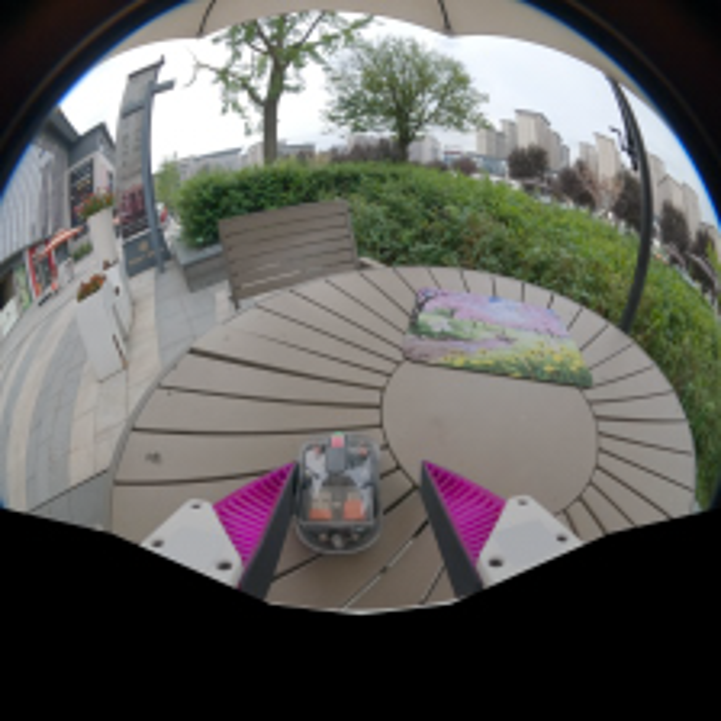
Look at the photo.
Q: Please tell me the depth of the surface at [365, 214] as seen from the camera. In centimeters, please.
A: Around 222.9 cm.
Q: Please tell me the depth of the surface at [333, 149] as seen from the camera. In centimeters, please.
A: Around 447.7 cm.
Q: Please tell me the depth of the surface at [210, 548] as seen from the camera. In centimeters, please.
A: Around 6.6 cm.
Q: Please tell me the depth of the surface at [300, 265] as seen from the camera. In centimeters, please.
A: Around 95.4 cm.
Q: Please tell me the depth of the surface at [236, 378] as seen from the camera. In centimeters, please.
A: Around 30.9 cm.
